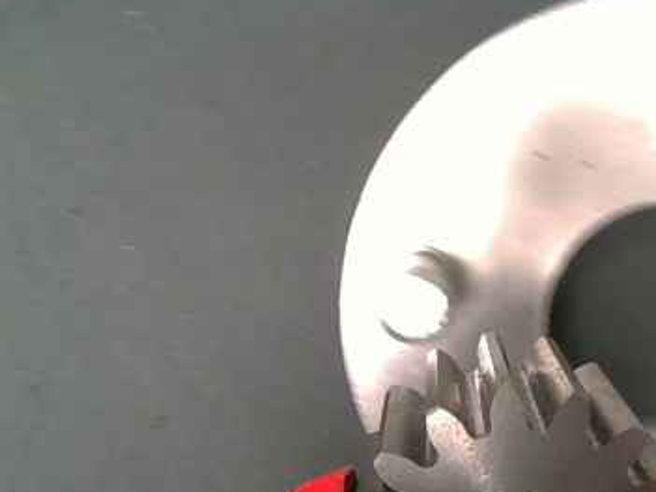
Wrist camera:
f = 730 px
**Is pixel [428, 479] more in the foreground than pixel [185, 363]? Format: JSON**
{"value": true}

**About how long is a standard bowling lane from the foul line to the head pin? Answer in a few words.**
About 18 metres (60 feet)

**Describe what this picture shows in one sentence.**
A toothed metal part is seen close up in front of a shiny, round metal plate with a large central opening, on a plain dark grey surface, with a bit of something red at the bottom edge.

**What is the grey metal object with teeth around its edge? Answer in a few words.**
A metal gear

**For the log: distance between the spot near [430, 289] and pixel [242, 238]? Measure in cm. Format: JSON**
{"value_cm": 4.5}

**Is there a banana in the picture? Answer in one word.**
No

